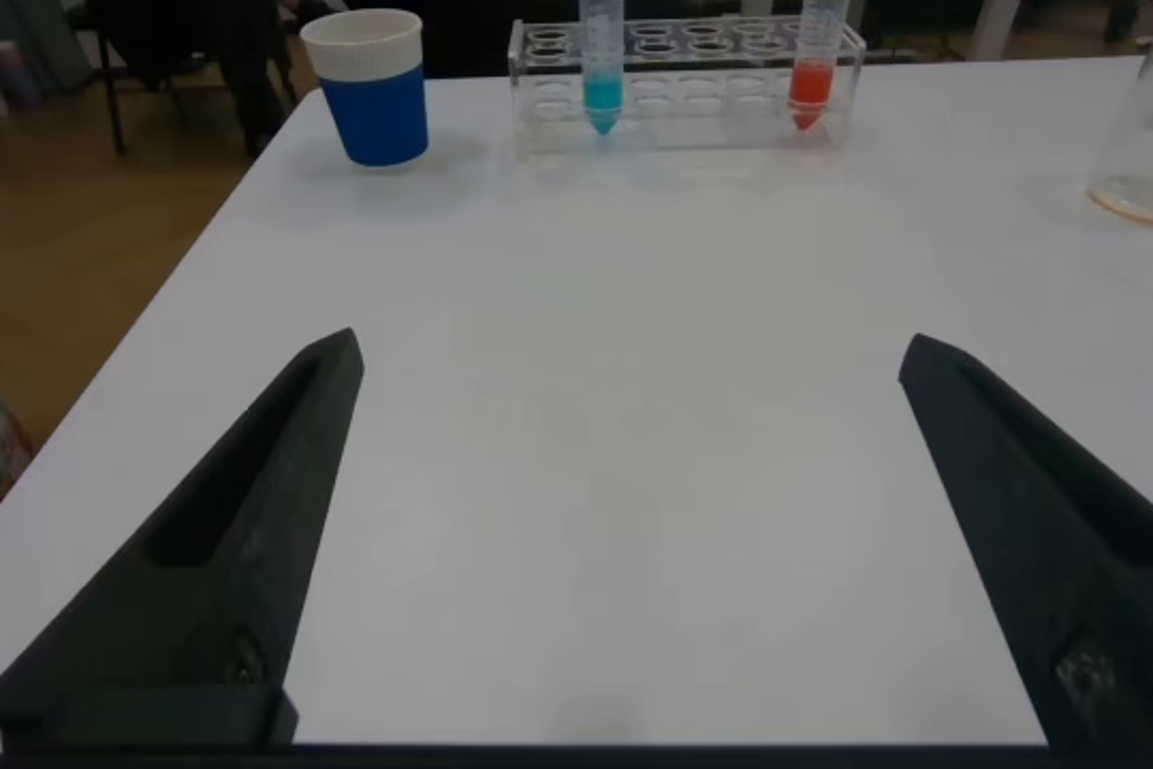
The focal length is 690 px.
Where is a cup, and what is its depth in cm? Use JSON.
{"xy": [364, 43], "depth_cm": 41.8}
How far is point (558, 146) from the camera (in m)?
0.509
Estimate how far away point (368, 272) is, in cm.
39.7
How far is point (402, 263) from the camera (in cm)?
40.4
